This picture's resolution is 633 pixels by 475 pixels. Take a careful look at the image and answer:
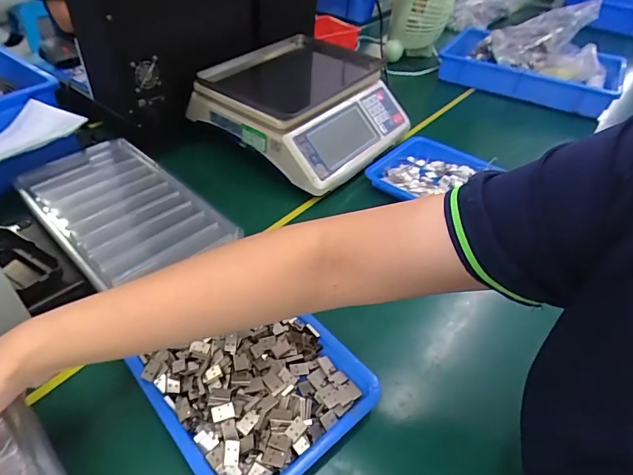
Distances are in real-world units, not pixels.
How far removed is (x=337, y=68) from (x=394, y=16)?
0.33 m

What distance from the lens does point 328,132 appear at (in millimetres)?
637

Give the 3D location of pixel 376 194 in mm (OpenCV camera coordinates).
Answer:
(100, -72, 702)

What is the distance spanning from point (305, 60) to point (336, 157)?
0.29 metres

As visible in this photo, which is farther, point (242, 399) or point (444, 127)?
point (444, 127)

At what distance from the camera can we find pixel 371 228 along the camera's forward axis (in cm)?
30.4

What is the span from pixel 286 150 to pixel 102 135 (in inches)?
14.72

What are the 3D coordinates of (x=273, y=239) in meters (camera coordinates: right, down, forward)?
(-0.033, 0.001, 0.308)

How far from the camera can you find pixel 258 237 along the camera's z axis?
31.2 cm

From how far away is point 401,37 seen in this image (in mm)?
984

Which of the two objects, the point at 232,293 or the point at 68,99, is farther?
the point at 68,99

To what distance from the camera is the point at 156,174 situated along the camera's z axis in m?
0.57

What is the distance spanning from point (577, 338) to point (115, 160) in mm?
613

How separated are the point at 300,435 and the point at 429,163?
1.635 ft

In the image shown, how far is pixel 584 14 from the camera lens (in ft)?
2.69

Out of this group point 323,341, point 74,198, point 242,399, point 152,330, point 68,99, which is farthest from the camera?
point 68,99

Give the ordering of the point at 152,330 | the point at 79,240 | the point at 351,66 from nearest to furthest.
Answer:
1. the point at 152,330
2. the point at 79,240
3. the point at 351,66

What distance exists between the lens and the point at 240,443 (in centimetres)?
33.8

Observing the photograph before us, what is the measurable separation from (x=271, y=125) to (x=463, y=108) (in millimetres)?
480

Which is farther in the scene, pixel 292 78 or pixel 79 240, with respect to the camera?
pixel 292 78

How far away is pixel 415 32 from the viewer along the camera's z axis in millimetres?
979

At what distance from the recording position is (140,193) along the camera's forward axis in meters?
0.55

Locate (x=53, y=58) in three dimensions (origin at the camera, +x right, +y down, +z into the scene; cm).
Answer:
(-51.6, -35.0, 77.7)
